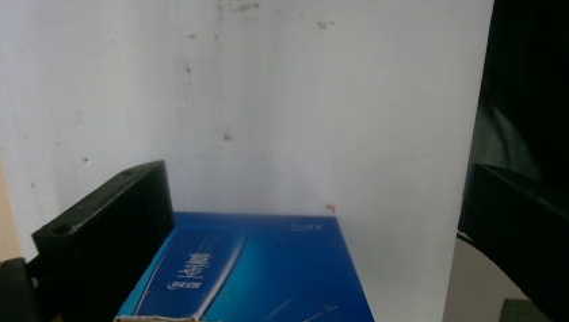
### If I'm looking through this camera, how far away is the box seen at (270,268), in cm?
23 cm

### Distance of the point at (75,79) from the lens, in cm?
29 cm

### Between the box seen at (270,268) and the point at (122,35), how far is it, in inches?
10 in

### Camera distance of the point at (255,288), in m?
0.20 m

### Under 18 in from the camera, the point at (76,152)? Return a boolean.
True

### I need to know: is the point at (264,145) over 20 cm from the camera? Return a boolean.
True

